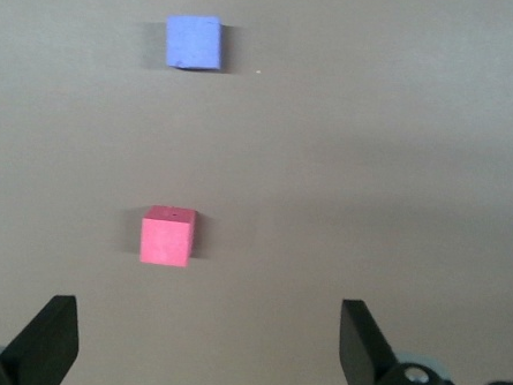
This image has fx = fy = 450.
How far should the hand move laterally to line up with the small matte red-pink foam cube at (168, 226) (m)? Number only. Use signs: + is right.
-0.077
How far should the hand move laterally to line up with the small matte purple-blue foam cube at (194, 36) (m)? Number only. Count right as positive.
-0.041
How far forward along the gripper's pointing direction does the small matte red-pink foam cube at (168, 226) sit relative to the gripper's fingertips (m)? Number only.
0.396
